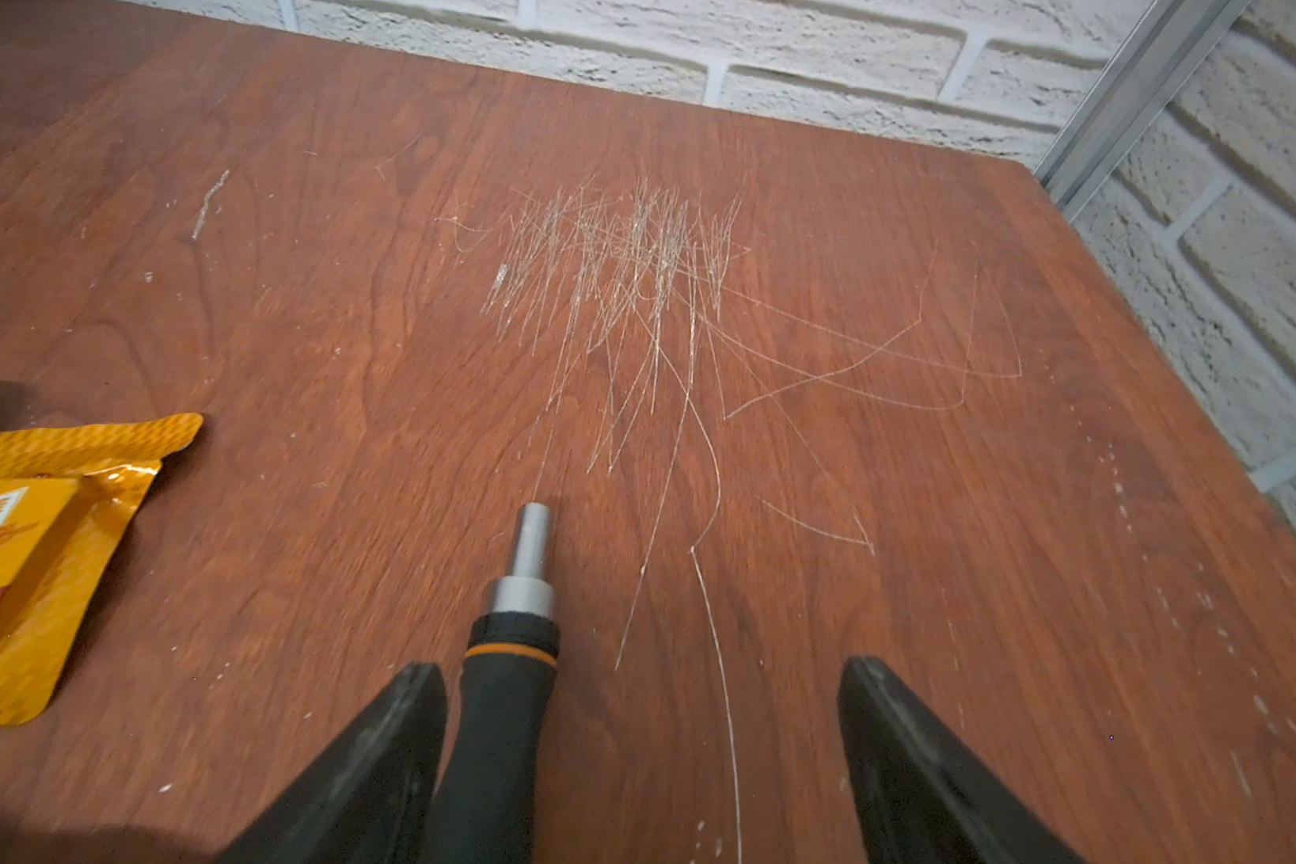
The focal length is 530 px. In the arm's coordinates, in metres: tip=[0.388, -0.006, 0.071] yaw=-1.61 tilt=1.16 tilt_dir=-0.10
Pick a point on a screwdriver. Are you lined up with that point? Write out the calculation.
Screwdriver: pixel (507, 705)
Where the gripper would land, going straight down: (625, 750)
Error right in the picture ~ -0.029 m
Error up in the picture ~ 0.004 m
Picture right, in the arm's axes = (cos(yaw), sin(yaw)) = (cos(-1.61), sin(-1.61)) = (-0.039, -0.999)
Picture up, in the arm's axes = (-sin(yaw), cos(yaw)) = (0.999, -0.039)
Move = error right * picture right + error up * picture up = -0.029 * (-0.039, -0.999) + 0.004 * (0.999, -0.039) = (0.005, 0.029) m
New position = tip + move = (0.388, -0.006) + (0.005, 0.029) = (0.393, 0.023) m
Distance to move = sqrt(0.005**2 + 0.029**2) = 0.029 m
Lined up (within 0.02 m)? 0.029 >= 0.02, so no
